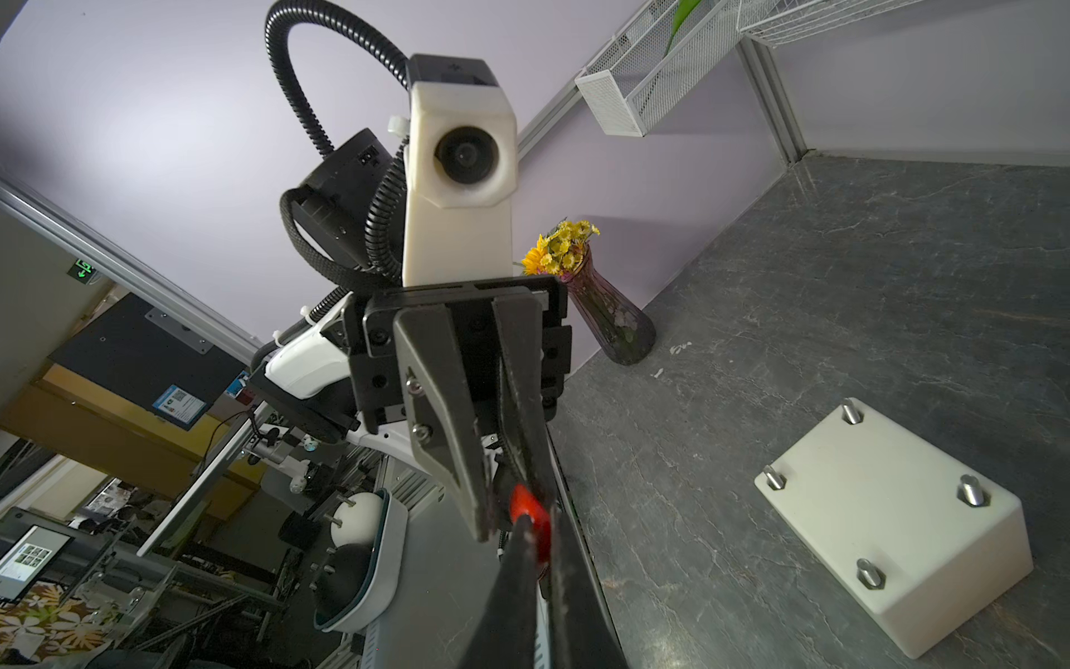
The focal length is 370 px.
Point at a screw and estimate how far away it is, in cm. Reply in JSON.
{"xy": [774, 479], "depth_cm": 31.4}
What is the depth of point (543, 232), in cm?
71.6
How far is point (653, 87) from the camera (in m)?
0.538
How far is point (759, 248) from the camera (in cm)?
65.4
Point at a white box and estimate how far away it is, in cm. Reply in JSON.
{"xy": [867, 500], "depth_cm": 27.3}
